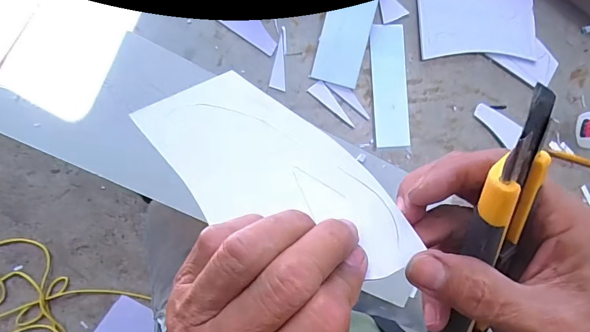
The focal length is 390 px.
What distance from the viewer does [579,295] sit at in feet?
0.57

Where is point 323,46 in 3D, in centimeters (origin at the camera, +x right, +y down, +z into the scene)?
(3.0, -12.5, 40.9)

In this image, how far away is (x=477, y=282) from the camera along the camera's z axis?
17.1 centimetres

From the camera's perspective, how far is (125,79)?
1.261 feet

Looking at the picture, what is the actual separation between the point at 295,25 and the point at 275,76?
0.193 ft

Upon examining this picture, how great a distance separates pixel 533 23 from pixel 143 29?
0.43 m

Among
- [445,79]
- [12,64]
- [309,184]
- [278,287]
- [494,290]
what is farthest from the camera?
[445,79]

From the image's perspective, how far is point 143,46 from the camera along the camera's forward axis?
15.20 inches

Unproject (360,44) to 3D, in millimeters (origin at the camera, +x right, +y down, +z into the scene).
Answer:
(69, -128, 414)

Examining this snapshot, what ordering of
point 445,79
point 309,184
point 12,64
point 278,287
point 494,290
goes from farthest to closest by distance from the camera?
point 445,79, point 12,64, point 309,184, point 494,290, point 278,287

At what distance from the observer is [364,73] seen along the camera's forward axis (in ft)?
1.39

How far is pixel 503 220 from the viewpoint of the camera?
16.6cm

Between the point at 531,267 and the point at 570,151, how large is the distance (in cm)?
35.9

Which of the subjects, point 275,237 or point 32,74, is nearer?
point 275,237

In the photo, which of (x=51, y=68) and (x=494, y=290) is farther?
(x=51, y=68)

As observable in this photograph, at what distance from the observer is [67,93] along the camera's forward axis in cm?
38.5

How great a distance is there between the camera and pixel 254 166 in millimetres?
206

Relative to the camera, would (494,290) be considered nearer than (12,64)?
Yes

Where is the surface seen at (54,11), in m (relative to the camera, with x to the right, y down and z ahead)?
(-0.258, -0.165, 0.419)

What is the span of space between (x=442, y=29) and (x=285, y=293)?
0.39m

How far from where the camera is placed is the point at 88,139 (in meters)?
0.38

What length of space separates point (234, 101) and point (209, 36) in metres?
0.21

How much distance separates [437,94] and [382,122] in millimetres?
74
